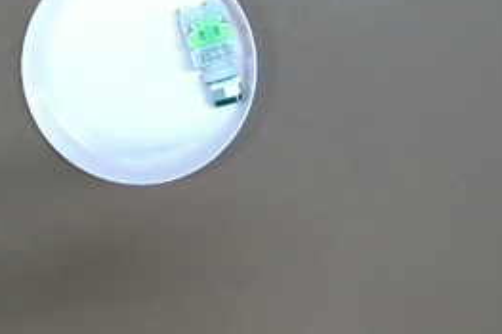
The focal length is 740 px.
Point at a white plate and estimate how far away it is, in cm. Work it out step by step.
Location: (113, 88)
Endpoints: (35, 119), (243, 15)
Size in the image = √((243 - 35)² + (119 - 15)²) = 233 px
True size ≈ 18.4 cm
Depth = focal length · true size / size in the image = 740 · 18.4 / 233 = 58.4 cm
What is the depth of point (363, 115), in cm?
59.7
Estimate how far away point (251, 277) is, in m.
0.62
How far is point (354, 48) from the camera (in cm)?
59.0
